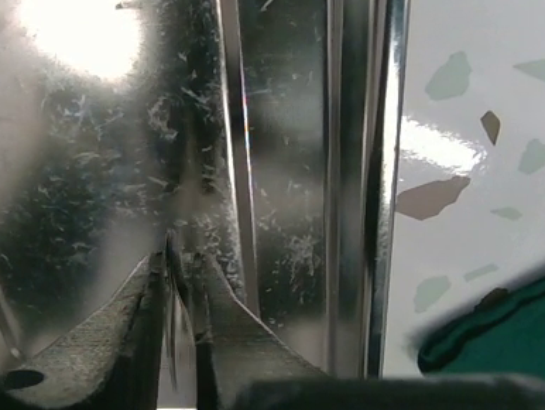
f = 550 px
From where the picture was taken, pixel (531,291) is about 19.1 cm away.
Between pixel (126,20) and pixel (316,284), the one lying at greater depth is pixel (316,284).
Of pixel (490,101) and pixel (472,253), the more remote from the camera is pixel (472,253).
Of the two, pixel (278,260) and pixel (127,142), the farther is pixel (278,260).
